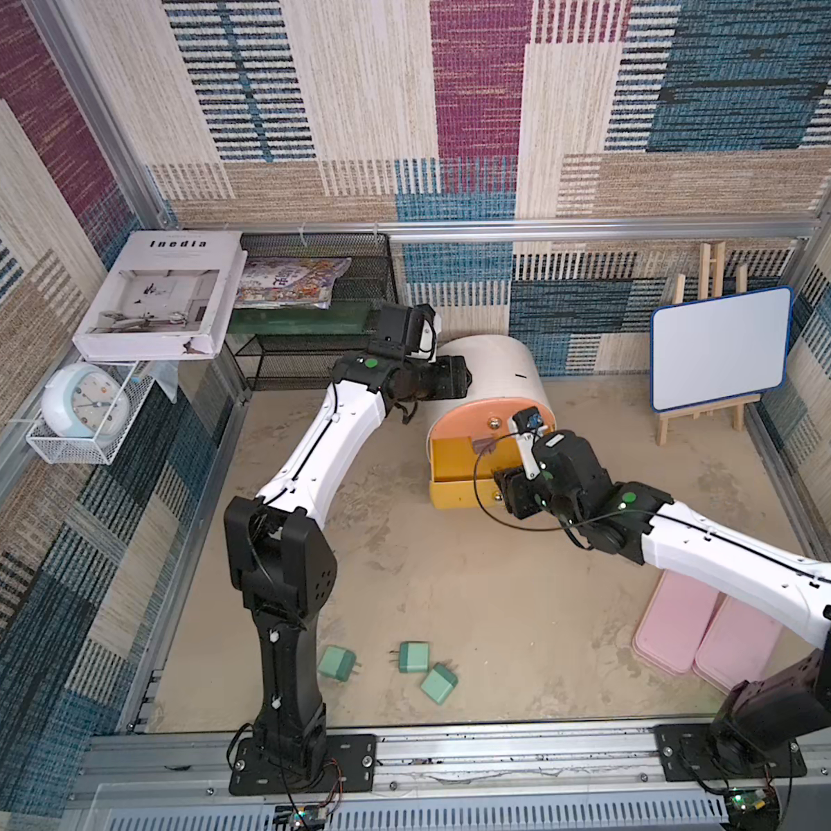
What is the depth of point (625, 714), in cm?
79.8
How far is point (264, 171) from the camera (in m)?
0.882
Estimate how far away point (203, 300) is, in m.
0.759
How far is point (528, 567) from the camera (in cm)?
94.3
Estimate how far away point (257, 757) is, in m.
0.685
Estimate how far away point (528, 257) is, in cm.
103.8
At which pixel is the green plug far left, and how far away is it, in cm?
(339, 663), 82.0 cm
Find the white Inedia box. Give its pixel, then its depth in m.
(164, 294), 0.764 m
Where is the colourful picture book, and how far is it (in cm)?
(293, 282), 85.6 cm
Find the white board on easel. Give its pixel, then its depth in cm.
(714, 351), 101.7 cm
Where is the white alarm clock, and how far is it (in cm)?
(79, 400), 65.7 cm
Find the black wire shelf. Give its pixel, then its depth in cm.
(274, 348), 117.9 cm
